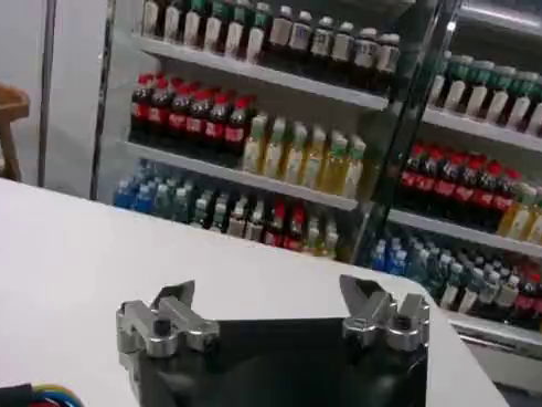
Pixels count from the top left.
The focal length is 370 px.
Along the camera's viewing axis, the point at <156, 101> is 1.28 m out.
Measured from the camera, the point at <531, 249> is 1.32 m away.
The depth of the point at <478, 344> is 1.37 m.
The camera is separated from the point at <255, 181> by 1.29 m.
The point at <157, 254> sits 0.48 m from the camera.
The point at <461, 201> has a depth from the camera of 1.35 m.
The point at <115, 198> is at a depth of 1.37 m.
